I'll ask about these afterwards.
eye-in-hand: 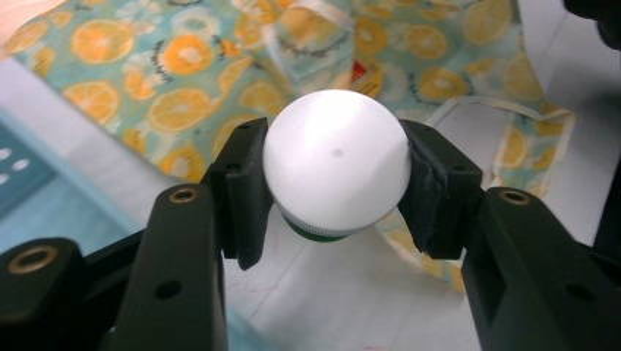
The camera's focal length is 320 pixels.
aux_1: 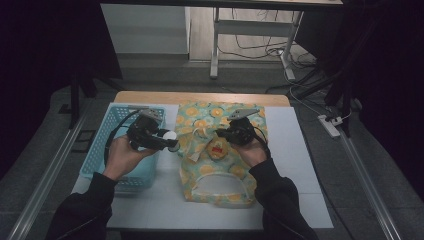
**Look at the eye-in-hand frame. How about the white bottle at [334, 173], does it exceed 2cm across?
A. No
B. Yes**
B. Yes

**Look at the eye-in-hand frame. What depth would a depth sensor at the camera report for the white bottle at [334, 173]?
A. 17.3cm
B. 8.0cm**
B. 8.0cm

